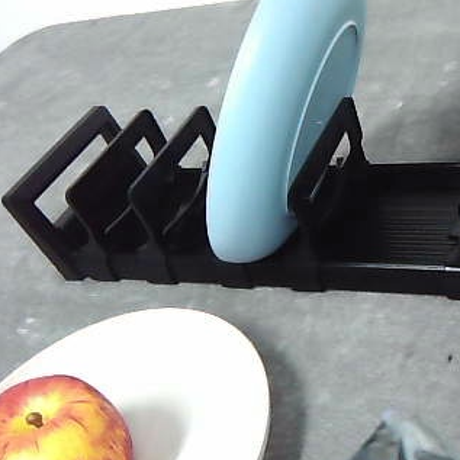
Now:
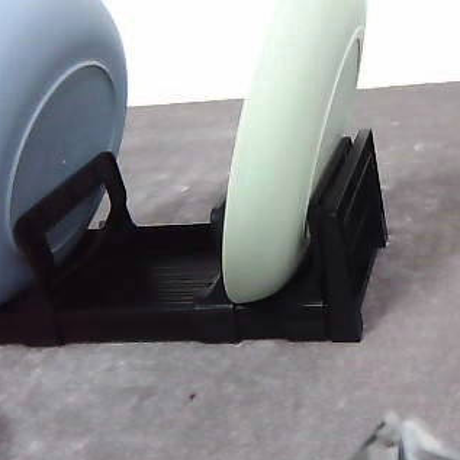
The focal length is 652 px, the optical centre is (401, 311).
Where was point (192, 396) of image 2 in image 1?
[449, 358]
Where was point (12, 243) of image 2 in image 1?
[286, 208]
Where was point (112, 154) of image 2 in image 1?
[351, 98]
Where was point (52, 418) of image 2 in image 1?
[332, 369]
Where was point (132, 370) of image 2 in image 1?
[391, 324]
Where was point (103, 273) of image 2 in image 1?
[347, 216]
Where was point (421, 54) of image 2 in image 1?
out of view
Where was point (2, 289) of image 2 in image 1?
[275, 246]
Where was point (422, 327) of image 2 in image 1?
out of view
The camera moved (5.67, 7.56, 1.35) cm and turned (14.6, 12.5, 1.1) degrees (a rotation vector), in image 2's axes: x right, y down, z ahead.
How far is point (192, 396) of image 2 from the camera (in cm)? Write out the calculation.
Match in image 1: (449, 358)
Lens distortion: small
Corrected for the turn = (449, 358) rotated by (-14.6, -12.5, -1.1) degrees = (307, 534)
Shift in y = 534 − 396 = 138 px
Pixels from centre = 534 − 311 = 223 px
Depth = (focal length × move down − pixels from centre × move ahead) / shift = (652 × 7.56 − 223 × 1.35) / 138 = (4929.12 − 301.05) / 138 = 4628.07 / 138 = 33.5 cm
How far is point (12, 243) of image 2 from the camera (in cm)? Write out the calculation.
Match in image 1: (286, 208)
Lens distortion: small
Corrected for the turn = (286, 208) rotated by (-14.6, -12.5, -1.1) degrees = (131, 378)
Shift in y = 378 − 243 = 135 px
Pixels from centre = 378 − 311 = 67 px
Depth = (focal length × move down − pixels from centre × move ahead) / shift = (652 × 7.56 − 67 × 1.35) / 135 = (4929.12 − 90.45) / 135 = 4838.67 / 135 = 35.8 cm
